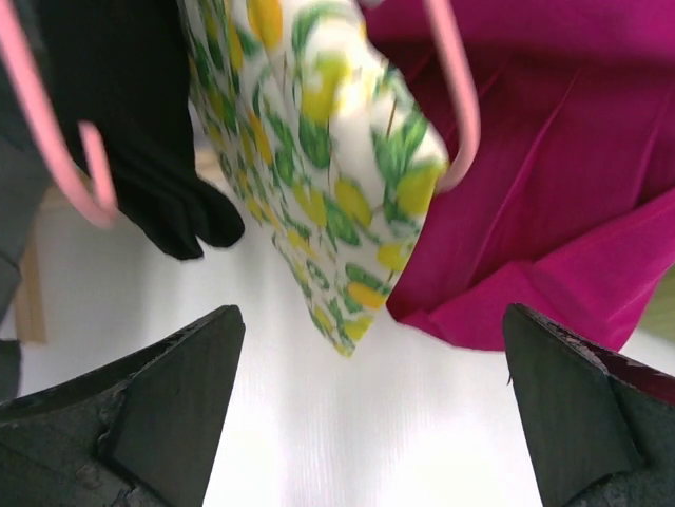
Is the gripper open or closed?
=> Open
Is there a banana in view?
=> No
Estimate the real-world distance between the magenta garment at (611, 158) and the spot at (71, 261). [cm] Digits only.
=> 45.1
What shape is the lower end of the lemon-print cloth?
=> A tapered point
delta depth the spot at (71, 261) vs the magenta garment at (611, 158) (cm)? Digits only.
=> 25.1
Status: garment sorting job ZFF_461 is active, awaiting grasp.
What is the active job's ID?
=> ZFF_461
